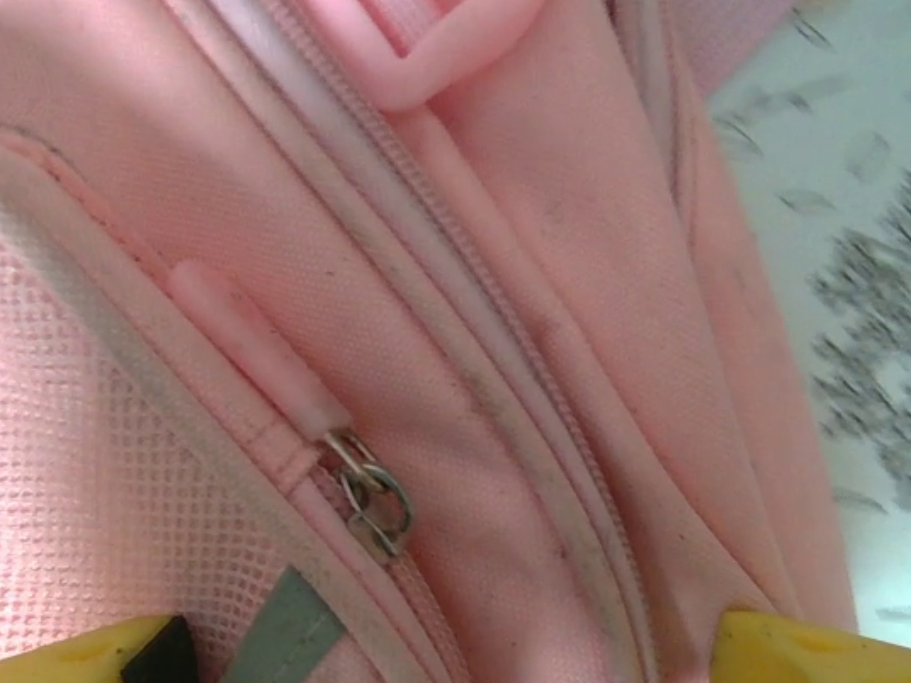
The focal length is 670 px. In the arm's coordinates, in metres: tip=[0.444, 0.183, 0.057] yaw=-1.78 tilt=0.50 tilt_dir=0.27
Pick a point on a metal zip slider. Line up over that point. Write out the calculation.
Metal zip slider: pixel (373, 500)
Spot straight below the gripper: (453, 646)
Gap right in the picture ~ -0.010 m
Gap up in the picture ~ 0.021 m
Picture right, in the arm's axes = (cos(yaw), sin(yaw)) = (cos(-1.78), sin(-1.78)) = (-0.208, -0.978)
Picture up, in the arm's axes = (-sin(yaw), cos(yaw)) = (0.978, -0.208)
Move = gap right * picture right + gap up * picture up = -0.010 * (-0.208, -0.978) + 0.021 * (0.978, -0.208) = (0.023, 0.005) m
New position = tip + move = (0.444, 0.183) + (0.023, 0.005) = (0.467, 0.188) m
Length of the move = sqrt(0.023**2 + 0.005**2) = 0.024 m
Already lined up (within 0.02 m)? 0.024 >= 0.02, so no
